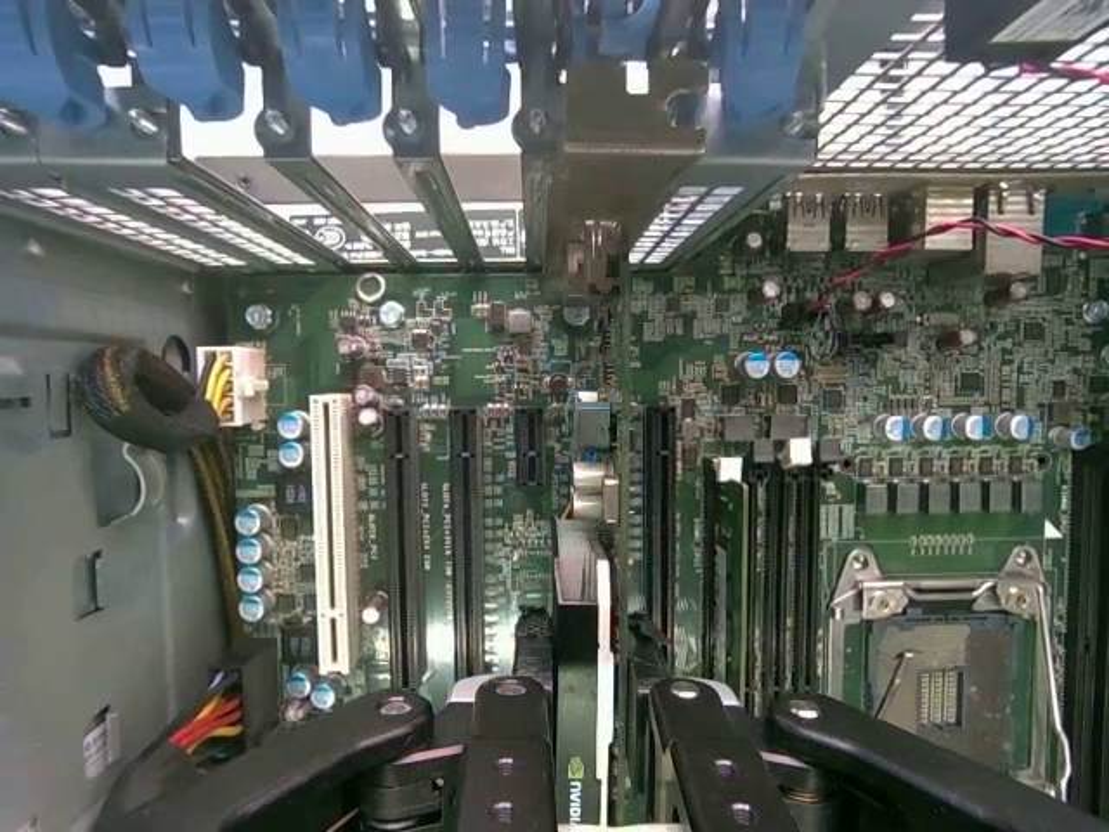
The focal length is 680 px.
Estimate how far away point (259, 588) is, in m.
0.21
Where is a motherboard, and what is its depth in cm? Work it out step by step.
Pixel: (822, 481)
Edge pixels: (236, 446), (1069, 522)
Size in pixels = √((1069 − 236)² + (522 − 446)²) = 836 px
True size ≈ 27.5 cm
Distance = focal length × true size / size in pixels = 680 × 27.5 / 836 = 22.4 cm
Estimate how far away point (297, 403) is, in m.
0.22
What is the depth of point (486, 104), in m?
0.10
